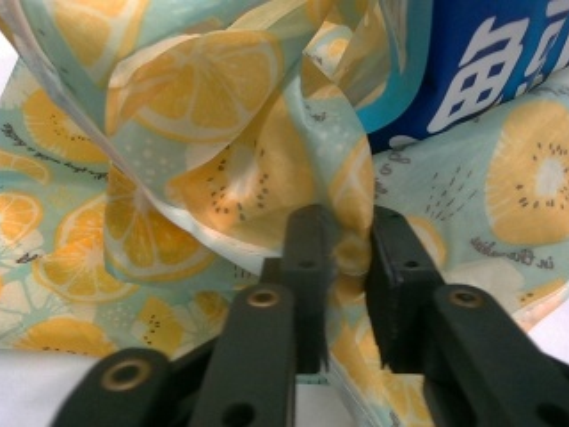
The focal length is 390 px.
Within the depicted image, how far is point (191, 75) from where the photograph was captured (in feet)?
0.283

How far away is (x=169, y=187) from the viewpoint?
10.2cm

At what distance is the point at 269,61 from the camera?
0.088m

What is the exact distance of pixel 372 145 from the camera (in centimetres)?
11.5

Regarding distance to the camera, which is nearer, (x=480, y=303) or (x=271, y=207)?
(x=480, y=303)

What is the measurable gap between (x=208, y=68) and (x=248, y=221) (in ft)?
0.134

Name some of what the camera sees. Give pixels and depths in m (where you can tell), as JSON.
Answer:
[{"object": "printed bag", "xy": [150, 116], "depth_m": 0.091}, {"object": "blue packet", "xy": [500, 61]}]

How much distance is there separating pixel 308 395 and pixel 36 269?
136 millimetres

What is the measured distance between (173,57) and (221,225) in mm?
45

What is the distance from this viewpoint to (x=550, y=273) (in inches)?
5.26

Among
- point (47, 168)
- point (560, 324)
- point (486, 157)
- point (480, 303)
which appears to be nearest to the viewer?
point (480, 303)

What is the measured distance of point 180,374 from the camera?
63 millimetres

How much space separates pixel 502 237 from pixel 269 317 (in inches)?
3.86

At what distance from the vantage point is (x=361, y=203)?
0.093 meters

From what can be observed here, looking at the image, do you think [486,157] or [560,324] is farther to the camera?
[560,324]

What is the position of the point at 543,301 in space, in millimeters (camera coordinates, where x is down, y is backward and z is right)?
(32, -134, 94)

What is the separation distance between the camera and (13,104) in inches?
7.38

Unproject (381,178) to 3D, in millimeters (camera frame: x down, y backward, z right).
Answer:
(-10, -113, 29)
